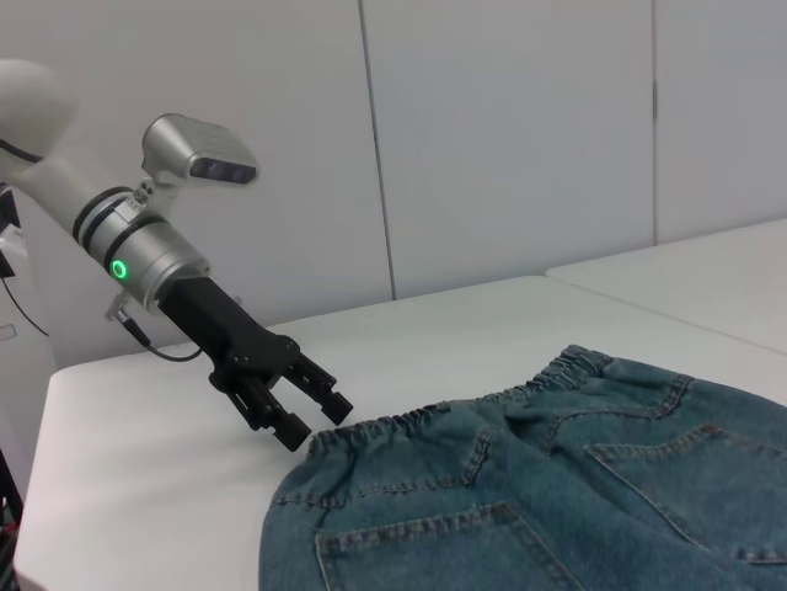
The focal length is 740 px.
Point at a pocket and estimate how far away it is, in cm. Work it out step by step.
Pixel: (485, 547)
Endpoints: (317, 546), (547, 546)
Size in the image = 547 - 317 = 230 px
Physical size ≈ 12.9 cm
Distance = focal length * physical size / size in the image = 740 * 12.9 / 230 = 41.5 cm
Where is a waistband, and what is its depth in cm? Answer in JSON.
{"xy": [578, 363], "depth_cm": 63.2}
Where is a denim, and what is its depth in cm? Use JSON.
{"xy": [608, 474], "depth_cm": 46.3}
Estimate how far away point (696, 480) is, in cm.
45.1
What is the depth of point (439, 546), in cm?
42.1
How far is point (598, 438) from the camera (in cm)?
50.5
